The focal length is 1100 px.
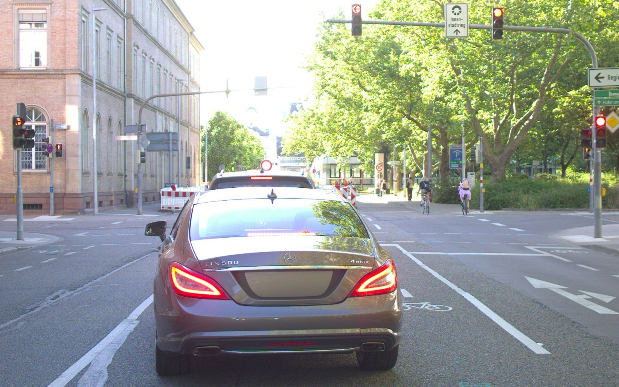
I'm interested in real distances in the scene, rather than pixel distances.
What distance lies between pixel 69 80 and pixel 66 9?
296cm

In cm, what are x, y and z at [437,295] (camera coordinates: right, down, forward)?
(169, 137, 1438)

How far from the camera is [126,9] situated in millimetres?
55638

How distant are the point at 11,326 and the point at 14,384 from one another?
358cm

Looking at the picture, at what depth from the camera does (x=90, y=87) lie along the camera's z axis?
46.3 meters

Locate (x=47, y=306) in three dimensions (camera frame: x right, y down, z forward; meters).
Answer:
(-3.22, 1.44, 13.71)

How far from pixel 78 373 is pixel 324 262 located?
8.06ft

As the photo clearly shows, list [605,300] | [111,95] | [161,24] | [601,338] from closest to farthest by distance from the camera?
[601,338] < [605,300] < [111,95] < [161,24]

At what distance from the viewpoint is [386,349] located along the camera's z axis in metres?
7.66

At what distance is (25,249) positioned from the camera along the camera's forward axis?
24675 mm

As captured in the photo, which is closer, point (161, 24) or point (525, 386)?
point (525, 386)

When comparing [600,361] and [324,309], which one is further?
[600,361]

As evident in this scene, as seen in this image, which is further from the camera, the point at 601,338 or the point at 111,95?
the point at 111,95

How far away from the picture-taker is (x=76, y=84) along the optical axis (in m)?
46.2

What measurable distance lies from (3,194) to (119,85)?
9.18 meters

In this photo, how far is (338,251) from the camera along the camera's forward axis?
7.64 m

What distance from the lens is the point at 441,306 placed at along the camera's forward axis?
43.3ft

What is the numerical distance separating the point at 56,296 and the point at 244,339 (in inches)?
311

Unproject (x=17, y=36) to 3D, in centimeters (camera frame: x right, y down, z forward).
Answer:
(-1213, -637, 4622)

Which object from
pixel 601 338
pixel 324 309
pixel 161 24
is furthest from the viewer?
pixel 161 24

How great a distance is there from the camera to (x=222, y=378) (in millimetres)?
7680

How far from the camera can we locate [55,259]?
21.7 m

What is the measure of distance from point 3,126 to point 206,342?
4079 centimetres
